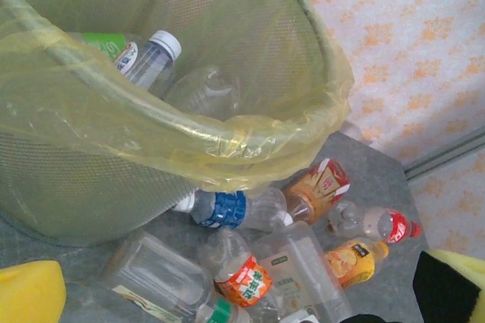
**Question:** Panning which way, left or right, would be a mistake if you want the white cap at [163, 38] centred in the shot?
**Answer:** Right

**Question:** Starting at the white-capped bottle at [262, 212] in the picture, which direction, right or left, leads horizontally to the white cap at [163, 38]?
**Answer:** Left

